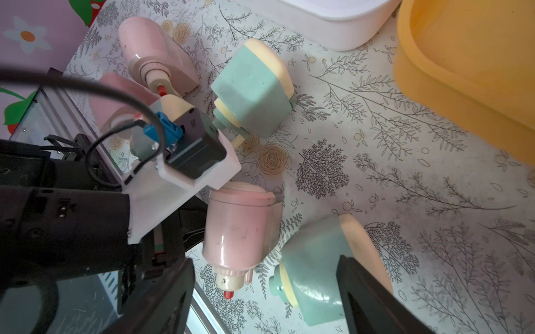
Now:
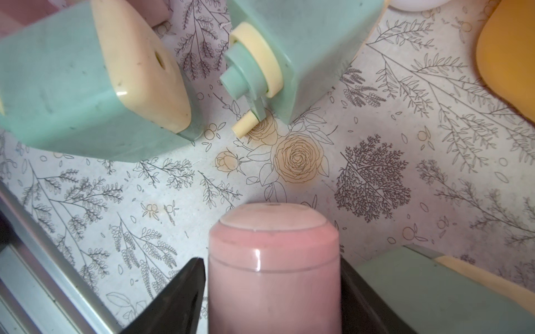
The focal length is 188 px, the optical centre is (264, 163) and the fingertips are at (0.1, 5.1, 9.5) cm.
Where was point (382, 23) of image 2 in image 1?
[328, 61]
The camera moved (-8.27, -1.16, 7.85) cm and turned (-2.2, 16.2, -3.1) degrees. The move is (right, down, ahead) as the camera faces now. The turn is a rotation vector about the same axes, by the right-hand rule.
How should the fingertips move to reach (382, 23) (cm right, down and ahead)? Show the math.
In image 1: (328, 61)
Lens distortion: small
Corrected for the turn = (328, 61) rotated by (2.2, -16.2, 3.1) degrees = (279, 60)
Disparity in x = 279 - 382 = -103 px
Pixels from centre = 279 - 264 = 15 px
Depth = (focal length · move right - pixels from centre · move ahead) / disparity = (188 · (-8.27) - 15 · 7.85) / (-103) = (-1554.76 - 117.75) / (-103) = -1672.51 / (-103) = 16.2 cm
Right of the camera ≈ 10.3 cm
Down from the camera ≈ -11.3 cm
From the fingertips = (right, down, depth) - fingertips = (10.3, -11.3, 16.2) - (0.1, 5.1, 9.5) = (10.2, -16.4, 6.7) cm
Between the fingers? no
